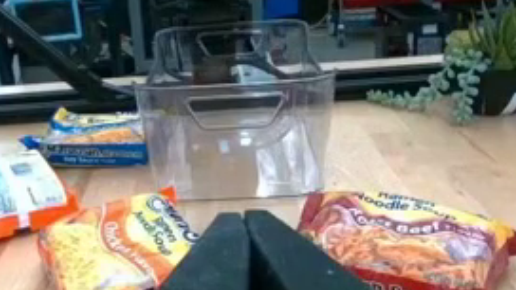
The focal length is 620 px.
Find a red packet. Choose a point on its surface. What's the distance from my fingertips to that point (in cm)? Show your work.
Where the fingertips would meet: at (239, 235), depth ≈ 10.9 cm
Red packet: at (403, 241), depth ≈ 36.8 cm
Forward = object depth - fingertip depth = 36.8 - 10.9 = 25.9 cm
Right of the fingertips ≈ 12.3 cm
Down from the fingertips ≈ 4.8 cm
Straight-line distance = √(forward² + right² + down²) = √(25.9² + 12.3² + 4.8²) = 29.1 cm
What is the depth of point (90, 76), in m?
0.74
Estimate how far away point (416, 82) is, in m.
0.73
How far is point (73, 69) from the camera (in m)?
0.74
